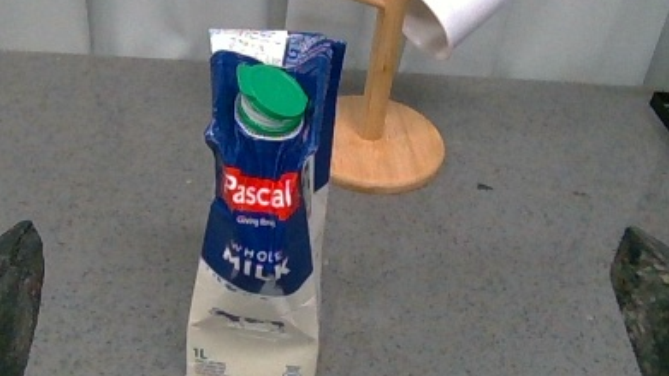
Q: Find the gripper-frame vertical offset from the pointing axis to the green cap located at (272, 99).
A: It's 2.8 in down in the gripper's frame.
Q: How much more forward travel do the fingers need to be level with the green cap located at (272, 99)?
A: 7.2 in along the approach axis.
